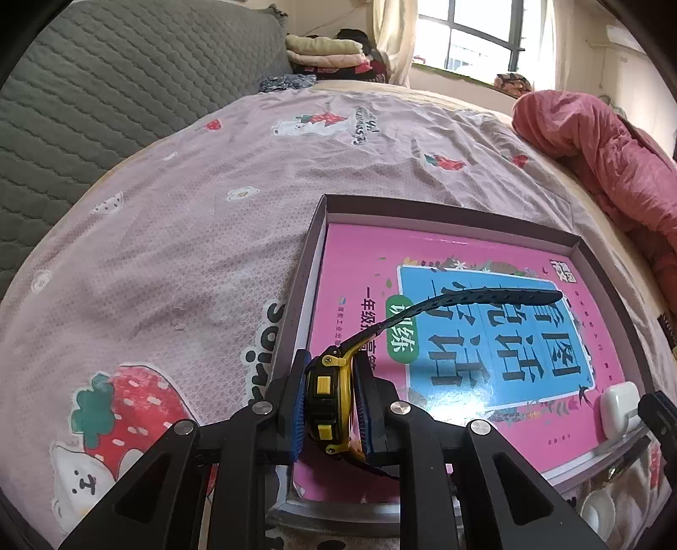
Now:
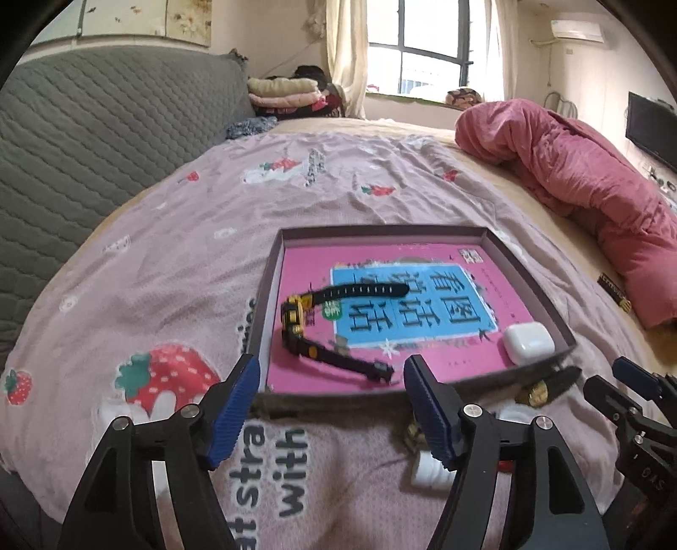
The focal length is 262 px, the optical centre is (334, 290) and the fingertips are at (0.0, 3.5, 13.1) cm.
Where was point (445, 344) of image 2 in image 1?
[547, 410]
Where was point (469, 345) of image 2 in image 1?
[570, 410]
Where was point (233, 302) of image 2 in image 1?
[241, 307]
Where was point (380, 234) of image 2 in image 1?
[454, 221]
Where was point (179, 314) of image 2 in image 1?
[160, 317]
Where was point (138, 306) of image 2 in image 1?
[108, 298]
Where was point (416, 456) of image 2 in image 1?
out of view
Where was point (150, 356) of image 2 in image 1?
[113, 387]
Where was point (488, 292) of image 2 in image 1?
[585, 328]
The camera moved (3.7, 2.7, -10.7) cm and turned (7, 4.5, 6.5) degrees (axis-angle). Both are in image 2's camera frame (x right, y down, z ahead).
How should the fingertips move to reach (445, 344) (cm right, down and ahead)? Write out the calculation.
Same point in image 1: (547, 410)
Lens distortion: too large to triangulate
Depth ~ 22.3 cm
Right of the camera ~ 10.3 cm
Down from the camera ~ 5.0 cm
Offset = (right, down, depth) - fingertips = (10.3, 5.0, 22.3) - (0.0, 3.5, 13.1) = (10.3, 1.5, 9.2) cm
Would closing now pinch that exact spot? no
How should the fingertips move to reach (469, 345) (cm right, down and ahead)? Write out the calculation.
Same point in image 1: (570, 410)
Lens distortion: too large to triangulate
Depth ~ 22.0 cm
Right of the camera ~ 12.8 cm
Down from the camera ~ 5.2 cm
Offset = (right, down, depth) - fingertips = (12.8, 5.2, 22.0) - (0.0, 3.5, 13.1) = (12.8, 1.7, 8.9) cm
Would closing now pinch that exact spot? no
